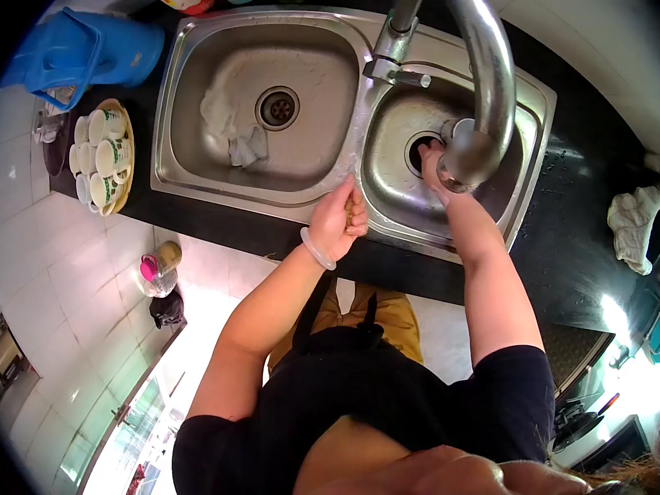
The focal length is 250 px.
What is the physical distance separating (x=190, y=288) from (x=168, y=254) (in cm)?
32.3

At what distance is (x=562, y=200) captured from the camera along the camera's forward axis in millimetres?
332

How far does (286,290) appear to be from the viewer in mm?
336

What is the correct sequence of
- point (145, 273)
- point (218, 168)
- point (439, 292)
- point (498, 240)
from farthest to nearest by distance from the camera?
point (145, 273), point (218, 168), point (439, 292), point (498, 240)

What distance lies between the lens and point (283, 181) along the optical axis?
56.3cm

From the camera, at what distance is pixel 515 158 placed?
14.83 inches

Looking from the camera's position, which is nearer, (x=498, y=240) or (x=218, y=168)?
(x=498, y=240)

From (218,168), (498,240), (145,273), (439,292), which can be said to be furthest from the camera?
(145,273)

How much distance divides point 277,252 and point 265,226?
5.4 cm

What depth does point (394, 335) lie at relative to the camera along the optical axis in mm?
512

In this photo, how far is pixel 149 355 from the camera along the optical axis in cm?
156.9

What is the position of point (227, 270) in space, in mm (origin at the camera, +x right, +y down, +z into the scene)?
(-634, 142, 1474)

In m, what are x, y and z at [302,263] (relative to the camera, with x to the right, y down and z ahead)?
(-0.037, 0.022, 0.337)

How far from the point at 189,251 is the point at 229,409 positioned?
1566 millimetres

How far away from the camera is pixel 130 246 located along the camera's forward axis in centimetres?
134.2

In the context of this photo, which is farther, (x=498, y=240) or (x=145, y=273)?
(x=145, y=273)

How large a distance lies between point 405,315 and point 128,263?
1732 mm

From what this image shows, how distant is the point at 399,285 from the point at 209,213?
0.396 m

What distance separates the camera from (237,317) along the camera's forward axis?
329 mm

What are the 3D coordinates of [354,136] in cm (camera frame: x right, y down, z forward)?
(3.6, -17.7, 37.3)

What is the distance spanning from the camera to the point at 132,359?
1402mm

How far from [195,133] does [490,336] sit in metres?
0.697
